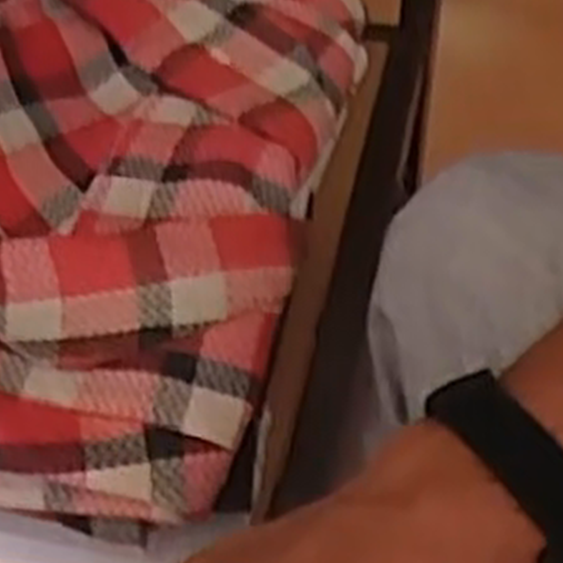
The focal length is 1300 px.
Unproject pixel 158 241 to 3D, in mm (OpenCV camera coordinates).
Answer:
(-49, -16, 517)

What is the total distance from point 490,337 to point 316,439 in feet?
0.71

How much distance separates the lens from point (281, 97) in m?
0.58

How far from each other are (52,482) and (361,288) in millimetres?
293

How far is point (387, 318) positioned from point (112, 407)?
136mm

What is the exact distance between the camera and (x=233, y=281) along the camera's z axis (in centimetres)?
51.1

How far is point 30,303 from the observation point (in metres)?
0.51

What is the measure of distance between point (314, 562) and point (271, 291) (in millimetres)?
140

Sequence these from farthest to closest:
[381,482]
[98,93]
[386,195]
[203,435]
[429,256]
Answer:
[386,195], [98,93], [429,256], [203,435], [381,482]

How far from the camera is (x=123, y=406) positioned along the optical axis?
0.48 metres

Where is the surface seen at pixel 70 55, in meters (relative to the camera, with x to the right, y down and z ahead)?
(-0.100, -0.107, 0.612)

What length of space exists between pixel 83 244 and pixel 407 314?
0.456 feet

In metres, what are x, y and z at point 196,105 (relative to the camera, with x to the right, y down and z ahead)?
(-0.038, -0.079, 0.580)

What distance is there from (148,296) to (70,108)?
0.13 m

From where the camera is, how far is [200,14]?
24.72 inches

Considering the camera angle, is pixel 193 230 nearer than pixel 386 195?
Yes

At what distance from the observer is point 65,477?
46.5 centimetres

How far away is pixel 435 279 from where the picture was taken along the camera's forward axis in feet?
1.78

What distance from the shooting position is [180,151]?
558mm

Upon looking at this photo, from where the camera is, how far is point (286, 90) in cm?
58.4

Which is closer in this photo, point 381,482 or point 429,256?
point 381,482

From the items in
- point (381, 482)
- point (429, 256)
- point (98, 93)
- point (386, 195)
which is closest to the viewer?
point (381, 482)
